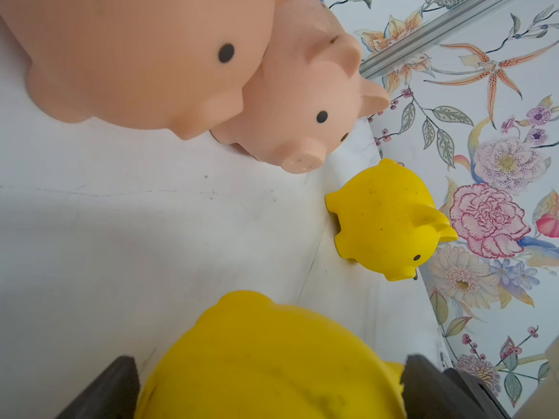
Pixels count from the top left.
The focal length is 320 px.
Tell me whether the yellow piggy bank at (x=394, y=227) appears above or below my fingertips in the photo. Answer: The yellow piggy bank at (x=394, y=227) appears above the fingertips in the photo.
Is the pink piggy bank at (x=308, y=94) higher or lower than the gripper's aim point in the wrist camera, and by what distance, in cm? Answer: Moving 5.3 cm up aligns it.
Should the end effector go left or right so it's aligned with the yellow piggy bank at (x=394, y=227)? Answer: Right.
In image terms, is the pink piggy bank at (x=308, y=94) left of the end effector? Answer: no
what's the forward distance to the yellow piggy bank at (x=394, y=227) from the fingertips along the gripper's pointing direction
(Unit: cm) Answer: About 19.8 cm.
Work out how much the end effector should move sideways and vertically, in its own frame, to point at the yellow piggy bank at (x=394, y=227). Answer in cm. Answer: Move the gripper 11.8 cm right and 7.6 cm down.
